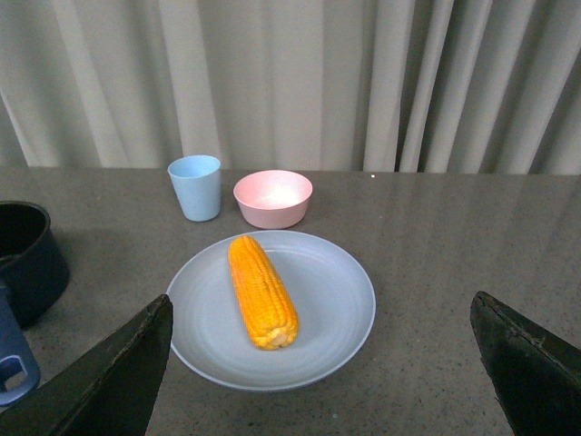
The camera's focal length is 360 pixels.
Question: Is the corn located at (267,309) positioned to the left or right of the gripper in this frame?
Answer: left

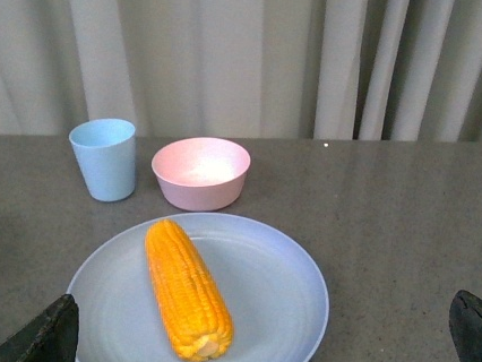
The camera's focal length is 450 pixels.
Question: Is the corn located at (194,311) positioned to the left or right of the gripper in this frame?
Answer: left

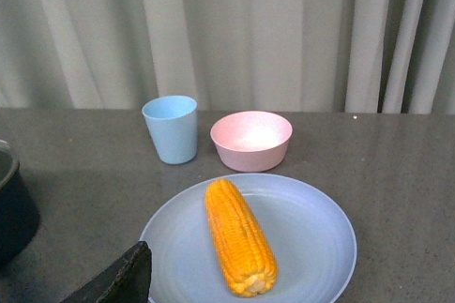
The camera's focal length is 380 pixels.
Question: Is the corn located at (247,260) positioned to the left or right of the gripper in this frame?
Answer: left

